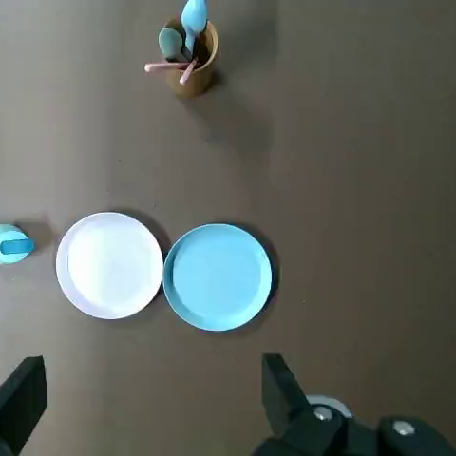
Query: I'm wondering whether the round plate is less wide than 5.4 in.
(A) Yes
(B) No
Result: B
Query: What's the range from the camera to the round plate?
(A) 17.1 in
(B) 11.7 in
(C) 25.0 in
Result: C
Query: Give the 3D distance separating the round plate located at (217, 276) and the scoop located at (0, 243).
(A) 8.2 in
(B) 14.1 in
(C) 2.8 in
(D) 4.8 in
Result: B
